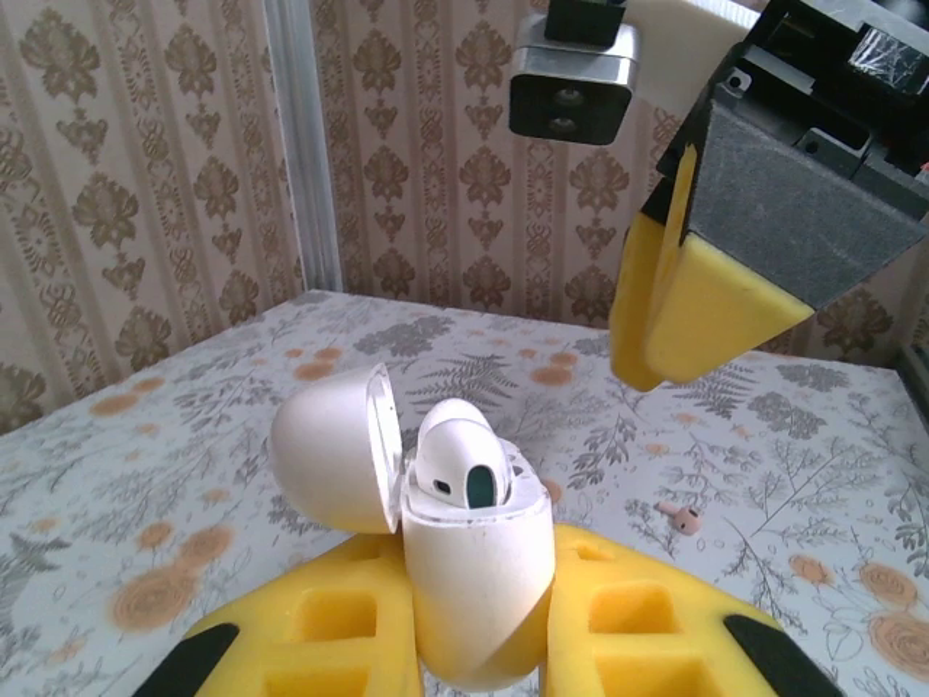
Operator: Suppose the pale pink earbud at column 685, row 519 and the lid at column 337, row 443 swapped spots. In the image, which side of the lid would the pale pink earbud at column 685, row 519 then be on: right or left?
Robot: left
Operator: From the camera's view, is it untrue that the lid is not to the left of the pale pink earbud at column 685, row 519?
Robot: yes
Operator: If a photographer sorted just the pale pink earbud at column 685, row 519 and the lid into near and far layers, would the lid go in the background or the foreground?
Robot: the foreground
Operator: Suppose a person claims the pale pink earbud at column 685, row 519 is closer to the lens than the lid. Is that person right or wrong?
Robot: wrong
